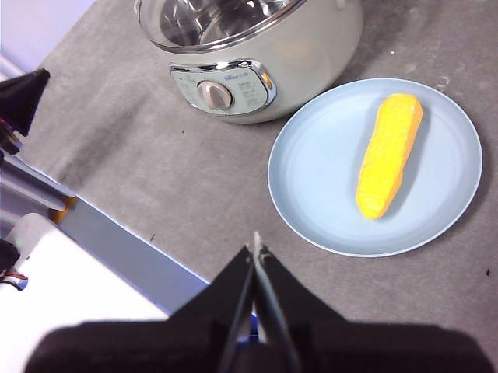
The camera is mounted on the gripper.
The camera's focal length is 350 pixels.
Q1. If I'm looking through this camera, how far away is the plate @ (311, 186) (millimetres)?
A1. 374 millimetres

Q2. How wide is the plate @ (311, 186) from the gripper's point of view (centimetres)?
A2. 19.7 centimetres

